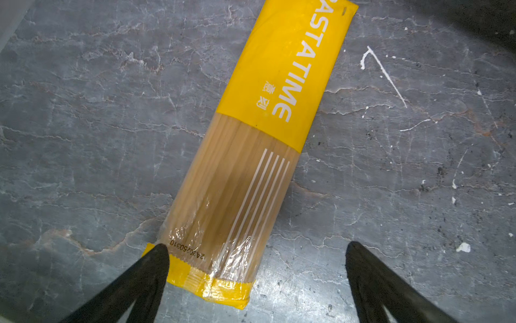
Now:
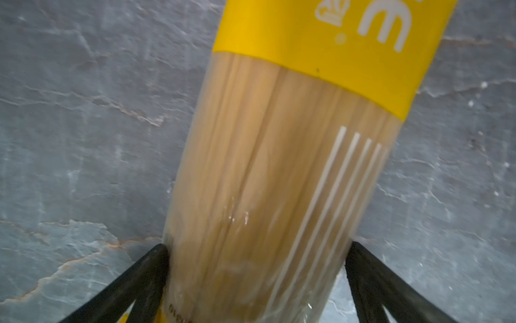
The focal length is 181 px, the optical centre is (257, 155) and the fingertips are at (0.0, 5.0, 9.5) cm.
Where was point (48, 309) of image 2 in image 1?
[128, 255]
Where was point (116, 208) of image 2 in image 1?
[178, 184]
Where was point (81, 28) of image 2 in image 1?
[170, 95]
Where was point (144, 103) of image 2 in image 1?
[197, 126]
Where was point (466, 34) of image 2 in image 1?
[351, 86]
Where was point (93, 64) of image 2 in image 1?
[174, 110]
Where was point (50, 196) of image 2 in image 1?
[142, 179]
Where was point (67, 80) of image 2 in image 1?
[160, 118]
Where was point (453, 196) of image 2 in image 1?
[367, 165]
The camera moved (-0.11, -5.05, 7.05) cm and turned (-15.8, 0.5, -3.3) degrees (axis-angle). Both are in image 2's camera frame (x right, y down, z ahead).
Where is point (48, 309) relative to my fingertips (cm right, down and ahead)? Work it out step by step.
Match in image 1: (128, 255)
Lens distortion: small
Without the rotation = (128, 255) rotated by (15.8, -0.5, 3.3) degrees = (135, 191)
Disparity in y = 191 − 309 = -118 px
Pixels from centre = 191 − 155 = 36 px
Depth = (focal length × move down − pixels from centre × move ahead) ÷ disparity = (181 × (-5.05) − 36 × 7.05) ÷ (-118) = (-914.05 − 253.8) ÷ (-118) = -1167.85 ÷ (-118) = 9.9 cm
Right of the camera ≈ -11.5 cm
Down from the camera ≈ 8.0 cm
From the fingertips = (right, down, depth) − fingertips = (-11.5, 8.0, 9.9) − (0.0, 5.0, 9.5) = (-11.5, 3.0, 0.4) cm
Would closing now pinch that exact spot? no
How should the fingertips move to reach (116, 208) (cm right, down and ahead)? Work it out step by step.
Match in image 1: (178, 184)
Lens distortion: small
Without the rotation = (178, 184) rotated by (15.8, -0.5, 3.3) degrees = (176, 129)
Disparity in y = 129 − 208 = -79 px
Pixels from centre = 129 − 155 = -26 px
Depth = (focal length × move down − pixels from centre × move ahead) ÷ disparity = (181 × (-5.05) − (-26) × 7.05) ÷ (-79) = (-914.05 − (-183.3)) ÷ (-79) = -730.75 ÷ (-79) = 9.2 cm
Right of the camera = (x − centre x) × depth ÷ focal length = (116 − 257) × 9.2 ÷ 181 = -7.2 cm
Down from the camera = (y − centre y) × depth ÷ focal length = (208 − 155) × 9.2 ÷ 181 = 2.7 cm
From the fingertips = (right, down, depth) − fingertips = (-7.2, 2.7, 9.2) − (0.0, 5.0, 9.5) = (-7.2, -2.3, -0.3) cm
Would closing now pinch that exact spot? no
